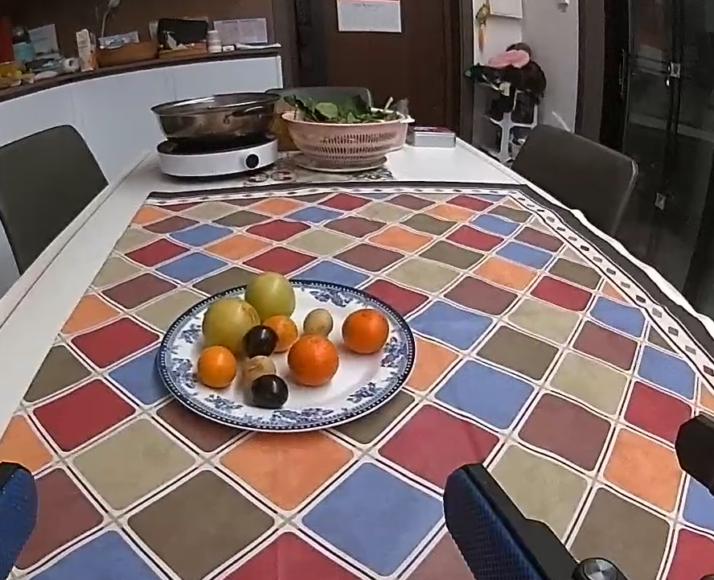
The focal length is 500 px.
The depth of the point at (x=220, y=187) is 866 millimeters.
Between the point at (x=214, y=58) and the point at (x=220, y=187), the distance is 1306 millimeters.
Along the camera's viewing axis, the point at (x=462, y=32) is 2234 millimeters out.
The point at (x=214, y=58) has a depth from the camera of 1856 millimeters.
